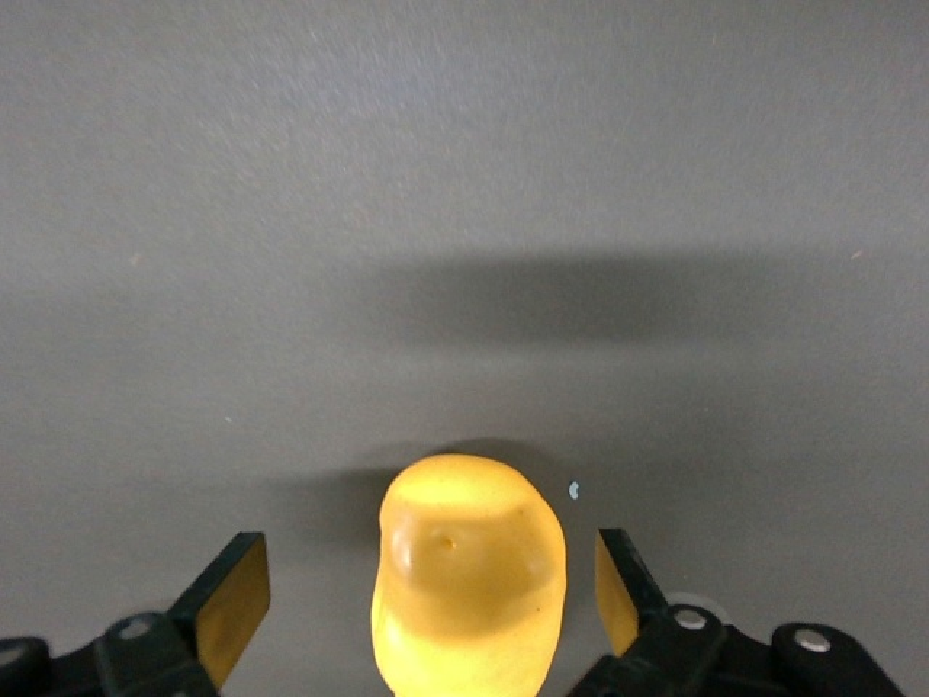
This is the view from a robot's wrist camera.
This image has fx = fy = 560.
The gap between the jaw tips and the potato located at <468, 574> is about 11 mm.
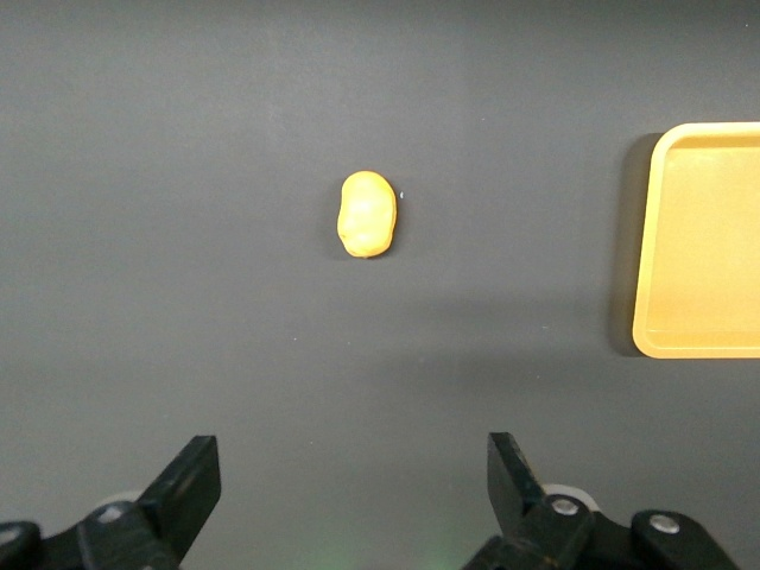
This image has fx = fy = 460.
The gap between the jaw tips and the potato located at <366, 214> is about 362 mm.
